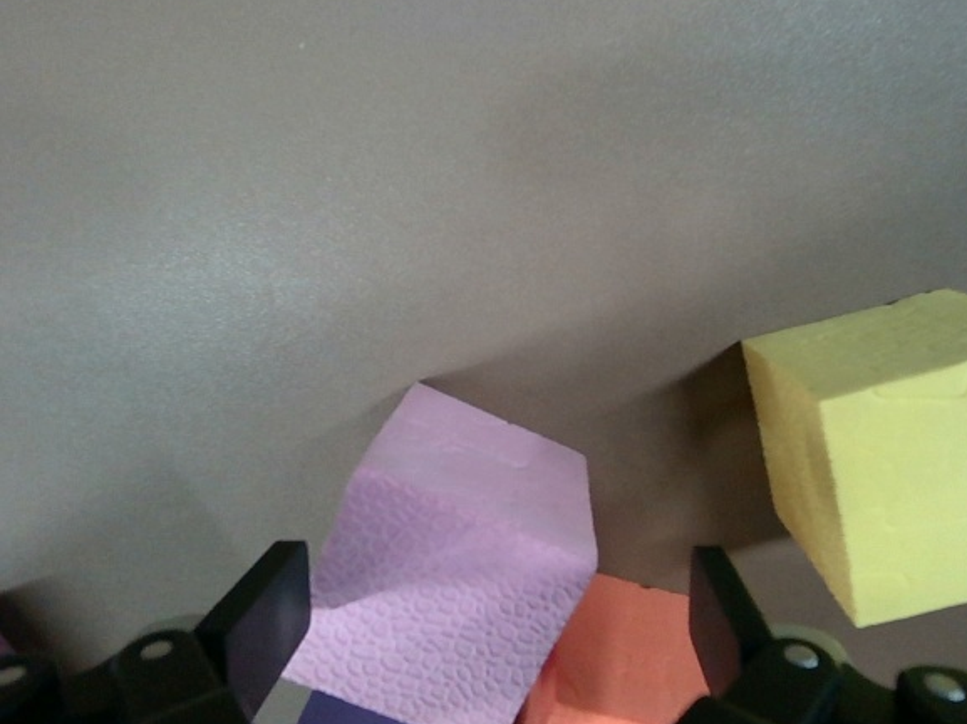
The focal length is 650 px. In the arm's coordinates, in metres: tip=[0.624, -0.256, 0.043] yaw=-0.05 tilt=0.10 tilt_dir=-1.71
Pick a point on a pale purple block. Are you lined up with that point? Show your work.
Pale purple block: pixel (455, 568)
Going straight down, the gripper lands at: (500, 579)
Offset right in the image ≈ -0.009 m
Offset up in the image ≈ 0.014 m
Image right, in the arm's axes = (cos(yaw), sin(yaw)) = (cos(-0.05), sin(-0.05)) = (0.999, -0.050)
Image up, in the arm's axes = (-sin(yaw), cos(yaw)) = (0.050, 0.999)
Move = offset right × image right + offset up × image up = -0.009 × (0.999, -0.050) + 0.014 × (0.050, 0.999) = (-0.008, 0.014) m
Goal = tip + move = (0.624, -0.256) + (-0.008, 0.014) = (0.616, -0.242) m
Distance to move = √((-0.008)² + 0.014²) = 0.016 m
Lined up (within 0.02 m)? 0.016 < 0.02, so yes
